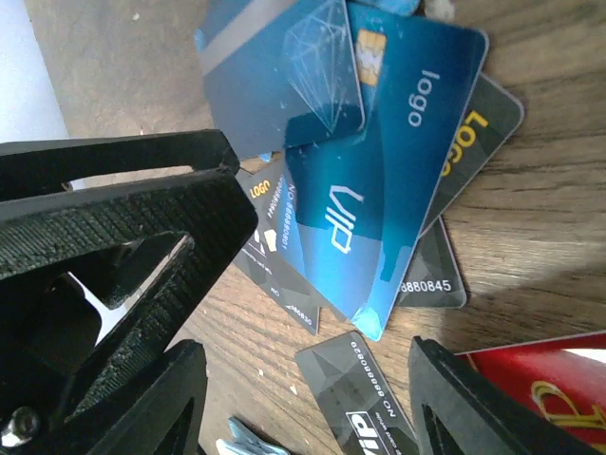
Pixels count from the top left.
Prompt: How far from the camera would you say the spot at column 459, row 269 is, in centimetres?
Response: 8.6 centimetres.

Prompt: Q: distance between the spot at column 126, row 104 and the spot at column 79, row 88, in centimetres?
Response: 16.5 centimetres.

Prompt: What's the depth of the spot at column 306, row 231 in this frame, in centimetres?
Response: 12.5 centimetres.

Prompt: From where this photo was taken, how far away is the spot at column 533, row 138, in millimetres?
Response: 66 millimetres.

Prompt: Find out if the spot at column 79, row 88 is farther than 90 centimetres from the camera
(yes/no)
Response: No.

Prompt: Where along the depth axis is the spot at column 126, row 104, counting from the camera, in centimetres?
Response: 25.5 centimetres.

